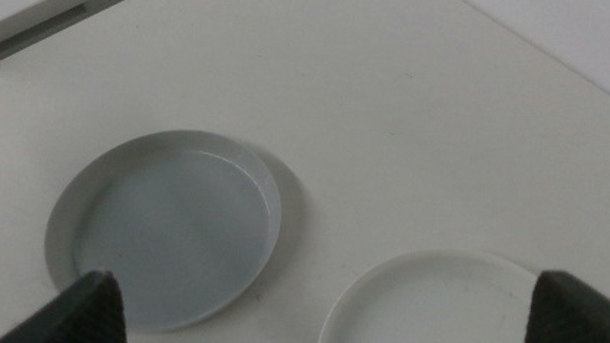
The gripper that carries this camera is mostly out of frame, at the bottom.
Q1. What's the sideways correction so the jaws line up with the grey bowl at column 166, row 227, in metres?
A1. Left by 0.105 m

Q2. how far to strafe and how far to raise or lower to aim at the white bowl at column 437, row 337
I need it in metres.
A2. Right by 0.096 m; down by 0.207 m

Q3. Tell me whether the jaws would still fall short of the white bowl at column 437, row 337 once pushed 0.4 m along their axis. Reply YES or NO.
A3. NO

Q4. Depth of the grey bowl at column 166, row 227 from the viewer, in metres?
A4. About 0.529 m

